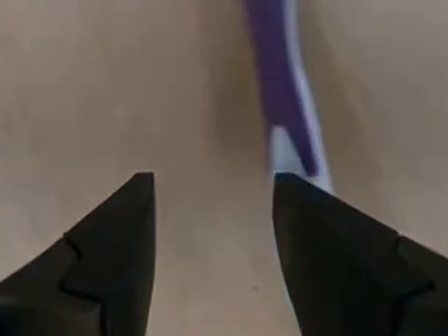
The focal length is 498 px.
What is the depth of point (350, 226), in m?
0.08
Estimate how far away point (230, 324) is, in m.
0.13
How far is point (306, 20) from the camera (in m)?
0.11
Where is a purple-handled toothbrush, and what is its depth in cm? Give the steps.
Position in the image: (273, 54)
Edges: (247, 21), (295, 13)
Apparent size = √((295 − 247)² + (21 − 13)²) = 49 px
Actual size ≈ 1.0 cm
Depth = focal length × actual size / apparent size = 498 × 1.0 / 49 = 10.2 cm
